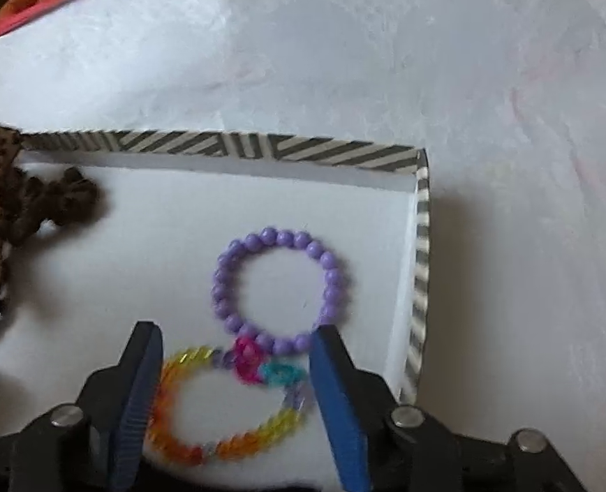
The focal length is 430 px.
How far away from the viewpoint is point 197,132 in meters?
0.226

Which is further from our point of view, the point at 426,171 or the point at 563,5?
the point at 563,5

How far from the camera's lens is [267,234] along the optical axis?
22.4cm

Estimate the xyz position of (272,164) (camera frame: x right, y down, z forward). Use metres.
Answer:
(-0.017, -0.046, 0.236)

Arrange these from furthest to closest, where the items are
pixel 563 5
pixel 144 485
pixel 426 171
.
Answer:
pixel 563 5 → pixel 426 171 → pixel 144 485

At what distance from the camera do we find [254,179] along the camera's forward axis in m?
0.248

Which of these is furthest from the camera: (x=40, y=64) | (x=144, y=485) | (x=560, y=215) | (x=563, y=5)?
(x=40, y=64)

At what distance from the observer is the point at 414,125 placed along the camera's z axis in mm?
252

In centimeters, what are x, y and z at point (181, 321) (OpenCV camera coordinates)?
(-6.2, 4.0, 21.3)

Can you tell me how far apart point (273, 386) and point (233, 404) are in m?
0.021

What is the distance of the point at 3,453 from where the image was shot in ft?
0.200

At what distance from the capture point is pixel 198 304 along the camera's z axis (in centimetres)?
21.6

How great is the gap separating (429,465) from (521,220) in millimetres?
187

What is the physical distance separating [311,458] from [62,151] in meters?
0.255

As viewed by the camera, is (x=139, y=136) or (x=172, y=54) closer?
(x=139, y=136)

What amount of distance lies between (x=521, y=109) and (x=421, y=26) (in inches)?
3.37

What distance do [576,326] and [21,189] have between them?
0.353 m

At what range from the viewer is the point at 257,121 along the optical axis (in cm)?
26.3

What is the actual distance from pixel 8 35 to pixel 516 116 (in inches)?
17.62

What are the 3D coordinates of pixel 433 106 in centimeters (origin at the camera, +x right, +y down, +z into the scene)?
(8.5, -8.6, 25.2)

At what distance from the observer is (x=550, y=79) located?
244 millimetres

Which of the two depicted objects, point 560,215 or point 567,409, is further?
point 560,215

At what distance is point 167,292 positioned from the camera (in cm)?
22.1
